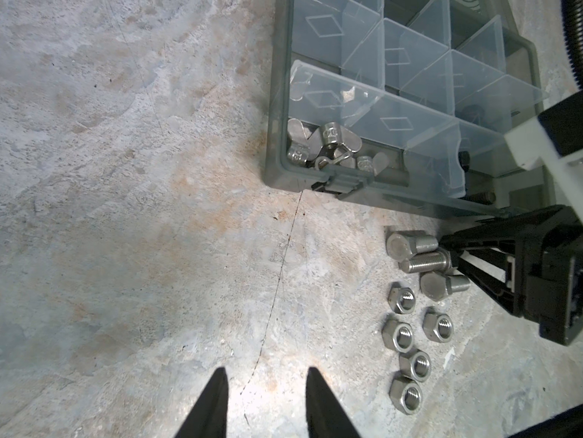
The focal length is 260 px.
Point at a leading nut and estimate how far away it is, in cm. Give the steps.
Location: (406, 396)
Endpoints: (390, 388), (421, 402)
Size in the image = √((421 - 390)² + (402 - 388)²) = 34 px
True size ≈ 2.7 cm
Distance = focal length · true size / size in the image = 260 · 2.7 / 34 = 20.6 cm
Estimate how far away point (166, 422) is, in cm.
16.7
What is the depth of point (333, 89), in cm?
18.6
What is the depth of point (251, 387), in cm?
18.7
